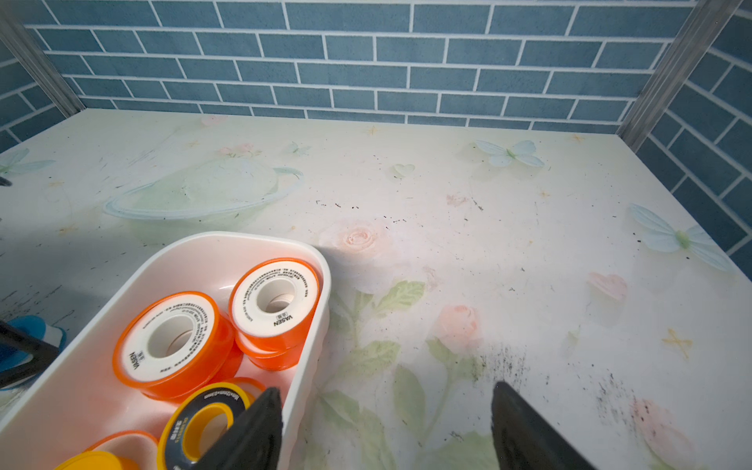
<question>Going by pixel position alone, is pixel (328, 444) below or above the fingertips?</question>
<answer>below</answer>
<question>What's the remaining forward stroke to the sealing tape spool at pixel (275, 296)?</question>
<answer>13.1 centimetres</answer>
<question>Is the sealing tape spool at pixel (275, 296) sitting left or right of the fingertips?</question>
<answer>left</answer>
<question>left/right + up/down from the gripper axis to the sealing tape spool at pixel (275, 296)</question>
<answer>9.6 centimetres to the left and 5.9 centimetres down</answer>
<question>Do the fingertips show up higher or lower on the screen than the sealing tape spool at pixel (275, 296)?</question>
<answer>lower</answer>
